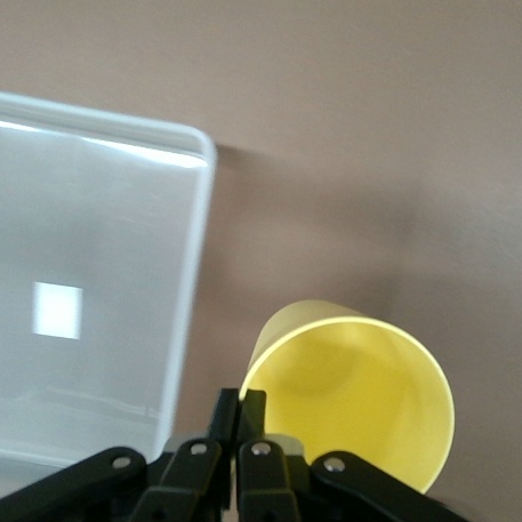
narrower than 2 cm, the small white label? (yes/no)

no

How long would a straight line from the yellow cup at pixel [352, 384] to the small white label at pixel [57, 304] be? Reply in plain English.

The estimated distance from the small white label at pixel [57, 304] to the yellow cup at pixel [352, 384] is 25.9 cm.

